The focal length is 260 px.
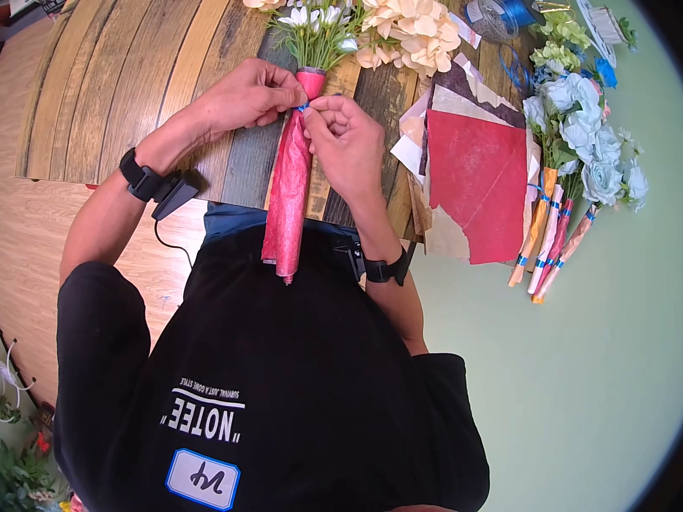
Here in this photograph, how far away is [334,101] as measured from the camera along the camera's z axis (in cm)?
24.9

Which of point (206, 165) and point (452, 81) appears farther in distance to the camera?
point (452, 81)

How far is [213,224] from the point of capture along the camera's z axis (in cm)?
47.0

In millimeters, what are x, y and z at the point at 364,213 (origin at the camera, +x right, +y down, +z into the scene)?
(26, -47, 288)

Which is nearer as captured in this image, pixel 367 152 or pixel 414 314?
pixel 367 152

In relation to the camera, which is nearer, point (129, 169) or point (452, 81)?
point (129, 169)

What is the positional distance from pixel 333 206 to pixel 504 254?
37.2 centimetres

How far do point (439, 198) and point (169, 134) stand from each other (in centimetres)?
36.4

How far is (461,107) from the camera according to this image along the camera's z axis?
0.33 m

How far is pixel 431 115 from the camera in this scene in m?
0.32

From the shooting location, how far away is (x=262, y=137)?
11.41 inches

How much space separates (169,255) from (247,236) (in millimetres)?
737

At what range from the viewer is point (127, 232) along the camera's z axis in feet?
0.72

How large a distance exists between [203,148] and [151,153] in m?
0.09

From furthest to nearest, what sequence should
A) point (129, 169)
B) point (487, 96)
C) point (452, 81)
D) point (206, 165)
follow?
point (487, 96) → point (452, 81) → point (206, 165) → point (129, 169)

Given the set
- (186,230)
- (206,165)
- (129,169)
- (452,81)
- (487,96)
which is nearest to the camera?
(129,169)

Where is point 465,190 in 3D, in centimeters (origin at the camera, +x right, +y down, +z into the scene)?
(20.4, -10.5, 38.7)

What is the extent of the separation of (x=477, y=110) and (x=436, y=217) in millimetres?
203

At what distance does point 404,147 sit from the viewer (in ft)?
1.10

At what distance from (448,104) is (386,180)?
16.2 cm

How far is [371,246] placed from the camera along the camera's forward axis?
319 millimetres

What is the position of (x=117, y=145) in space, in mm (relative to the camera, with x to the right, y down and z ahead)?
(-286, -145, 226)

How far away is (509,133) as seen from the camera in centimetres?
37.5
